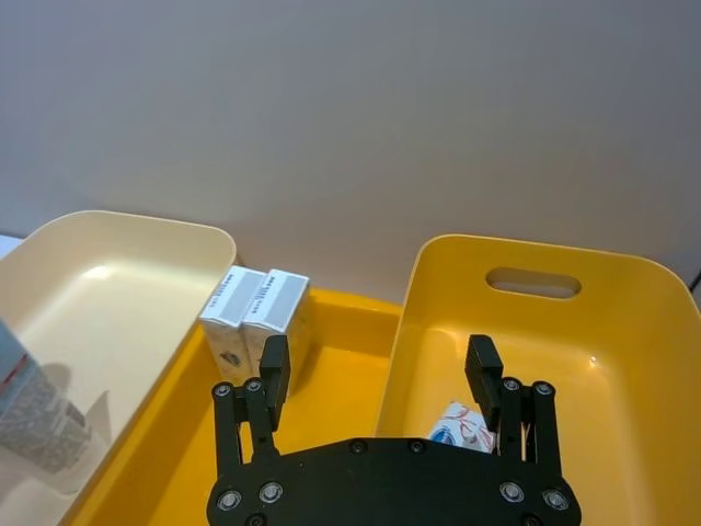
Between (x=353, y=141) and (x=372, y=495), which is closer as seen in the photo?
(x=372, y=495)

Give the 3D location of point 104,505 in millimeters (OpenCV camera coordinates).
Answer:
(-161, 158, 276)

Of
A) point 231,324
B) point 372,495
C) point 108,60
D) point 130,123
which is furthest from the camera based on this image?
point 130,123

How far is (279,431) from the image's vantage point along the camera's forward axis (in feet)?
1.226

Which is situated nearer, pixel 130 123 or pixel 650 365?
pixel 650 365

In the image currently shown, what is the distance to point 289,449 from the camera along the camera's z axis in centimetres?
36.3

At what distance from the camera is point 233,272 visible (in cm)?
37.2

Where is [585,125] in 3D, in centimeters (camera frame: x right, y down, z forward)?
(15.6, -9.2, 28.5)

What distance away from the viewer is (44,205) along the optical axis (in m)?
0.526

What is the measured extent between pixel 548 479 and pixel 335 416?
0.946 ft

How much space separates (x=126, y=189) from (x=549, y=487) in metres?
0.479

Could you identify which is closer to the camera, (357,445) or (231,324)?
(357,445)

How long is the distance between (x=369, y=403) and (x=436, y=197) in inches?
7.50

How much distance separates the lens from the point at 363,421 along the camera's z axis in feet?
1.233

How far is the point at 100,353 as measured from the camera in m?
0.445

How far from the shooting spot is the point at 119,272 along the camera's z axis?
0.527 meters

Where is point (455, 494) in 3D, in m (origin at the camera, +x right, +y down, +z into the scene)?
(0.026, 0.058, 0.106)

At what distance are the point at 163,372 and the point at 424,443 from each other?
0.899 ft

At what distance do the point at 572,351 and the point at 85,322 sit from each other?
1.681 ft

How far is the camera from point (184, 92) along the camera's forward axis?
0.358 metres

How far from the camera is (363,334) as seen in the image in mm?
403

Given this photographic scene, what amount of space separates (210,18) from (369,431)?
1.141 ft

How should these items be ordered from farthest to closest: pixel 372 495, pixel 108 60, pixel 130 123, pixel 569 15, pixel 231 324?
pixel 130 123
pixel 108 60
pixel 231 324
pixel 569 15
pixel 372 495
